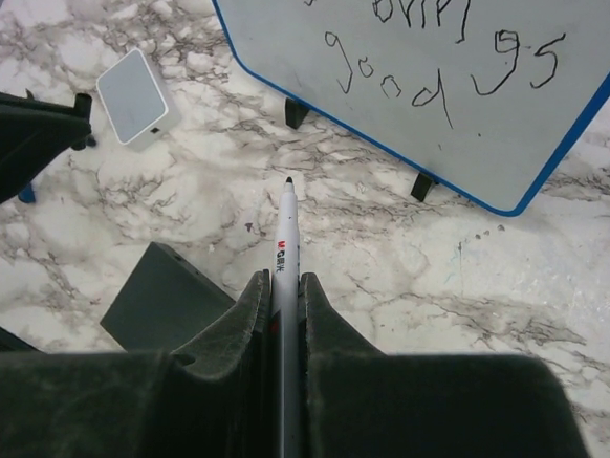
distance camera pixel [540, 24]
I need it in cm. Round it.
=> 18 cm or so.
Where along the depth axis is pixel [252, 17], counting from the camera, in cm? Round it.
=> Depth: 33 cm.
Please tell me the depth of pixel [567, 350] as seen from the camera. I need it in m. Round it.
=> It's about 0.30 m away.
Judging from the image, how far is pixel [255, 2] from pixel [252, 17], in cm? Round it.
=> 2 cm or so.
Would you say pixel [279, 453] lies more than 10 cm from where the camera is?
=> Nope
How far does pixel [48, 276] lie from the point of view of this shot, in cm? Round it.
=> Roughly 48 cm from the viewpoint.
